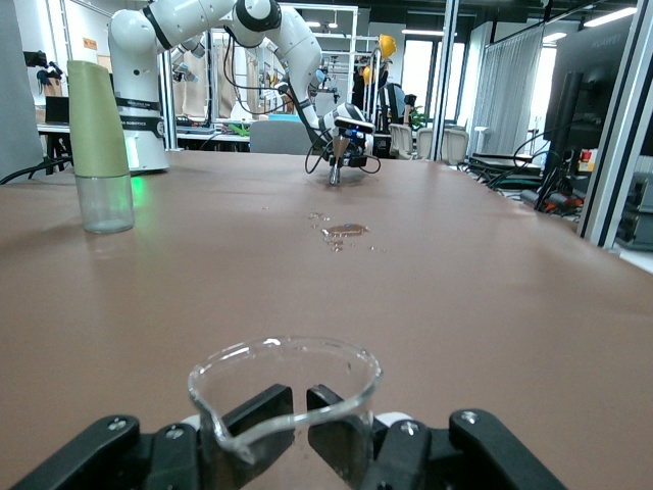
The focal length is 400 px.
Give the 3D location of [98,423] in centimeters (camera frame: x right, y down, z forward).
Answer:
(-5.9, 4.5, 10.0)

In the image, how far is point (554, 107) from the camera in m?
1.241

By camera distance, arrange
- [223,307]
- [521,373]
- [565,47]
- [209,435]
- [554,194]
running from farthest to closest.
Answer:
1. [565,47]
2. [554,194]
3. [223,307]
4. [521,373]
5. [209,435]

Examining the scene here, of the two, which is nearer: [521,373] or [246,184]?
[521,373]

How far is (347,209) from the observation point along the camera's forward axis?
2.639ft

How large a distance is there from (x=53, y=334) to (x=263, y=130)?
2.534m

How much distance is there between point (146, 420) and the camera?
247mm

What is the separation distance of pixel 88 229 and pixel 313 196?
47.6 cm

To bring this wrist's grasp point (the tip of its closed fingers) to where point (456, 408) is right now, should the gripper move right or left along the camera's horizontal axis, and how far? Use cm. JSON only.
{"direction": "right", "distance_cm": 9.9}

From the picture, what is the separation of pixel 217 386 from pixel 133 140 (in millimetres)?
1056

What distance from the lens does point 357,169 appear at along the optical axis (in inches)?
54.52

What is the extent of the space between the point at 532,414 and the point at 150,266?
423mm

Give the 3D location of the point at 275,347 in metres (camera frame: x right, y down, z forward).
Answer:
(-0.026, 0.049, 0.191)

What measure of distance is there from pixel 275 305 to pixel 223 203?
0.465 meters

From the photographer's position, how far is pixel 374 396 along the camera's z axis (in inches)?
10.99

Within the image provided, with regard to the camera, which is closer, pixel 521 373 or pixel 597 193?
pixel 521 373

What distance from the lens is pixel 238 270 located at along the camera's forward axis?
1.590 ft

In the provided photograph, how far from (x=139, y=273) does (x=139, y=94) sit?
0.749 meters

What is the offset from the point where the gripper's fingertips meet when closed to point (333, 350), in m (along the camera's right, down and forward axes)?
(0.013, -0.002, 0.055)

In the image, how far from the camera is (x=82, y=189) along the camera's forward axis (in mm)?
567

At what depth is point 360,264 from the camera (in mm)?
519

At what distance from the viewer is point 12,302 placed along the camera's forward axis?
379 millimetres

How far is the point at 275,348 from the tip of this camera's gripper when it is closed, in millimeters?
32

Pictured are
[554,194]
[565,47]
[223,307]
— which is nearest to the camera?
[223,307]

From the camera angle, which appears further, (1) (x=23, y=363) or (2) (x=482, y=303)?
(2) (x=482, y=303)

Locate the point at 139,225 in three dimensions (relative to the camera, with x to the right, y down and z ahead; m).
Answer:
(-0.309, -0.035, 0.641)

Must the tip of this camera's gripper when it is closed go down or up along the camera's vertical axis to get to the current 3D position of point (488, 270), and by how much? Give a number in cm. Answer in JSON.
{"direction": "up", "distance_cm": 2.9}
